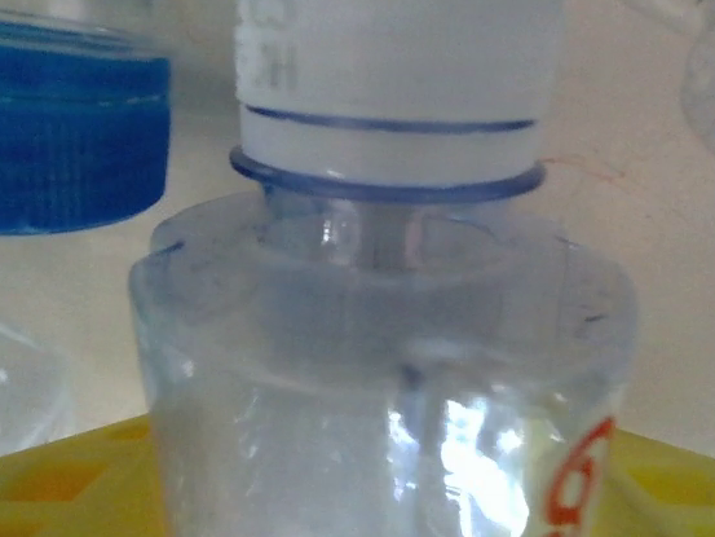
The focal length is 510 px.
### i need the depth for pixel (10, 245)
0.096 m.

### Which has the larger depth value, pixel (7, 506) or pixel (710, 220)?
Pixel (710, 220).

### Can you tell me which is farther away, pixel (91, 277) or pixel (534, 113)?
Pixel (91, 277).

### Checking: how far is pixel (31, 361) from my camera right now?
0.106 m.

### Quick one: depth of pixel (678, 83)?
0.074 m.

